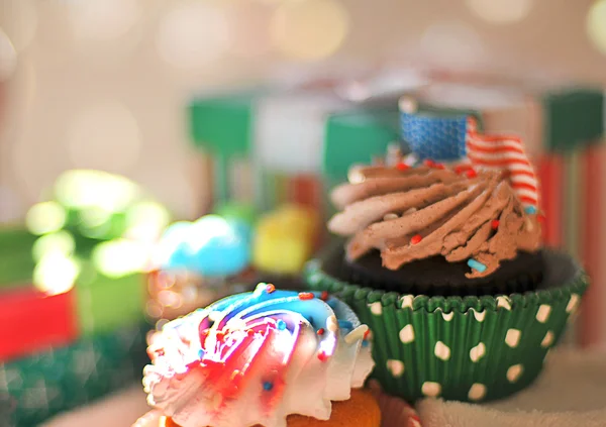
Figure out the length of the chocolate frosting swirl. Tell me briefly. Somewhere around 50 mm.
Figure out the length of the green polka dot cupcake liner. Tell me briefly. Somewhere around 62 mm.
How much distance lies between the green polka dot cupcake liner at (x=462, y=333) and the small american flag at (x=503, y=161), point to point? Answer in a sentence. They're about 49 mm apart.
